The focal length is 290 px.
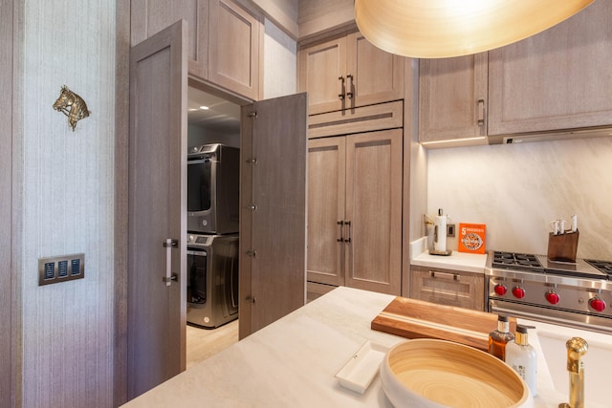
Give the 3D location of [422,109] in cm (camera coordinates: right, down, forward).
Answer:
(84, -68, 211)

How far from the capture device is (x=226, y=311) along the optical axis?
314 cm

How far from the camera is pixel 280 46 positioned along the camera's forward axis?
229cm

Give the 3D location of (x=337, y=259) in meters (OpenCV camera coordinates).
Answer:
(0.24, 0.42, 2.22)

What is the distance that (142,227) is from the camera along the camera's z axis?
1382mm

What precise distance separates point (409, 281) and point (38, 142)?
6.82ft

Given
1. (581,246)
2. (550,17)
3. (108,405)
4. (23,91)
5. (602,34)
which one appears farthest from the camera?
(581,246)

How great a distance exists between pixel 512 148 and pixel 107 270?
2.68 metres

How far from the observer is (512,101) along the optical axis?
6.07ft

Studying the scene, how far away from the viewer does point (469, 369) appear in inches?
25.8

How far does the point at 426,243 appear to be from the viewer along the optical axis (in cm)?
234

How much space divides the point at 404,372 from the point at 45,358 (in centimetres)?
141

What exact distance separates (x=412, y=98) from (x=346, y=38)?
0.72 m

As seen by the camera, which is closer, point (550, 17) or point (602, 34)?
point (550, 17)

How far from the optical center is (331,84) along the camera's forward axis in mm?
2299

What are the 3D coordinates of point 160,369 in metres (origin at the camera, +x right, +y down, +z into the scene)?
(-0.64, 0.73, 1.29)

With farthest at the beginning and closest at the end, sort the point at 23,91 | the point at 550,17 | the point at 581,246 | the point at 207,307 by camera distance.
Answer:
1. the point at 207,307
2. the point at 581,246
3. the point at 23,91
4. the point at 550,17

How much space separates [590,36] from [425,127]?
966 mm

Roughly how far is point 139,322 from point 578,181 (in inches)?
110

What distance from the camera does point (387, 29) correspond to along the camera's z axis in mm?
871

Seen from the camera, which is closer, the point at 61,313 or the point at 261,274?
the point at 61,313

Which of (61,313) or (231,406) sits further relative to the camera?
(61,313)

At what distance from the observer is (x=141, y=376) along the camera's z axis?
1.39 meters
